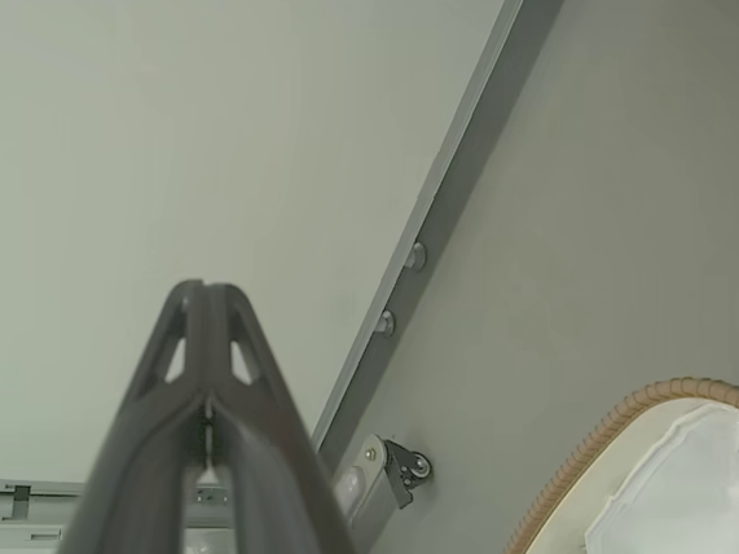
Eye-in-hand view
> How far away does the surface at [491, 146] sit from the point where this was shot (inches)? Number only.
31.9
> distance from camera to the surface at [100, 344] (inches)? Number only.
28.7
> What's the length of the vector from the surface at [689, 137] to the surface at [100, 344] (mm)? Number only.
625
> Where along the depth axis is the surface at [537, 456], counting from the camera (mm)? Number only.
703
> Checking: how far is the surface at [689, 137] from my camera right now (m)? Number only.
0.598
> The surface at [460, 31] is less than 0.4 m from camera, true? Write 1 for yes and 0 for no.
0
